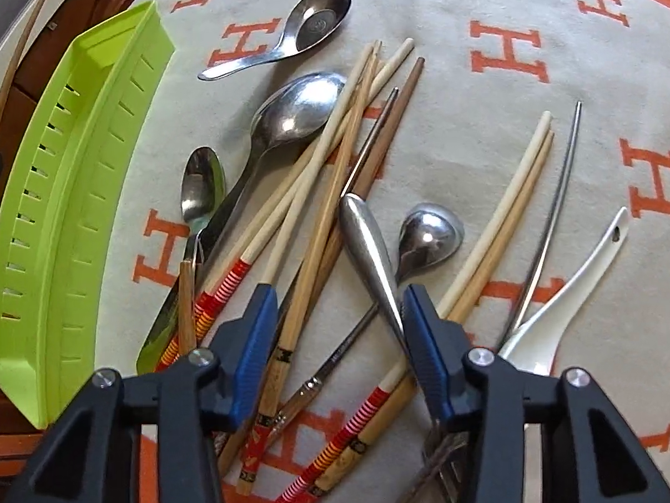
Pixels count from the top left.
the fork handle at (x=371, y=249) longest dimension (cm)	6.9
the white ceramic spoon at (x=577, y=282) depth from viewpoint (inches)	4.6
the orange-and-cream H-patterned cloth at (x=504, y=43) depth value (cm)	16.8
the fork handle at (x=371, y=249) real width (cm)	1.4
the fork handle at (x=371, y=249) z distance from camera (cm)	14.0
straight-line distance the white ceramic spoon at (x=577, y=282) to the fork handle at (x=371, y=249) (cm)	9.2
